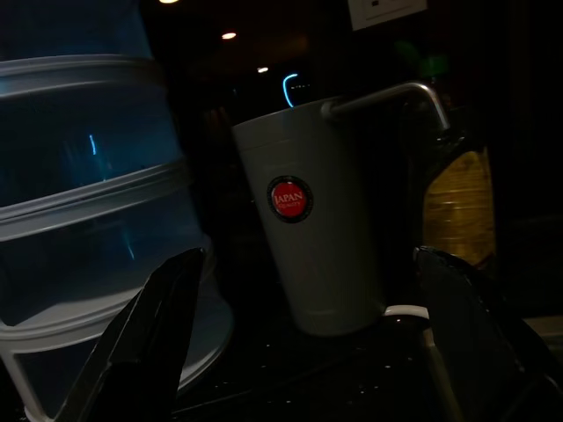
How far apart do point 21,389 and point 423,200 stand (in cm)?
41.9

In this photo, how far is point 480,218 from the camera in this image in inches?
14.15

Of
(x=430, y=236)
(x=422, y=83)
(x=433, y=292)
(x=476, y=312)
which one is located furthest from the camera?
(x=430, y=236)

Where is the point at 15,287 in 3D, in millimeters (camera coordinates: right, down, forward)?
(-244, 78, 329)

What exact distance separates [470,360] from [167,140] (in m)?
0.405

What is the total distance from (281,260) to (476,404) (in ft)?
0.973

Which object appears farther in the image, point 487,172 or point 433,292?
point 487,172

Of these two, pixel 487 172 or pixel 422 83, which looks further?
pixel 487 172

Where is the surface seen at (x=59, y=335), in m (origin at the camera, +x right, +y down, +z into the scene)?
(-0.184, 0.110, 0.296)

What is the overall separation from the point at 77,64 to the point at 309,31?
247 millimetres

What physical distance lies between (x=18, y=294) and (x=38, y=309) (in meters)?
0.026

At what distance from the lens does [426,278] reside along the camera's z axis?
101mm

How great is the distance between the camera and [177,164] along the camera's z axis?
343mm

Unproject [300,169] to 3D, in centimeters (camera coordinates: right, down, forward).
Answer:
(1.8, -3.1, 32.1)

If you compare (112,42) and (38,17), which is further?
(112,42)

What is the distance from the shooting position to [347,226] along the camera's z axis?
339 mm

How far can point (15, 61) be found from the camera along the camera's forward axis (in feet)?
0.823

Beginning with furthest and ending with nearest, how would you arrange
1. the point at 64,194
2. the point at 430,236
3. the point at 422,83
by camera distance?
the point at 430,236 > the point at 64,194 > the point at 422,83

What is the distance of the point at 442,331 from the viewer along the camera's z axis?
0.299ft

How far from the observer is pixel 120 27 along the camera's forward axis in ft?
1.314

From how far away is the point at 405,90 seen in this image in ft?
0.799

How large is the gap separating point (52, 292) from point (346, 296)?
0.975 ft

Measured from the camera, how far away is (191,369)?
346 millimetres
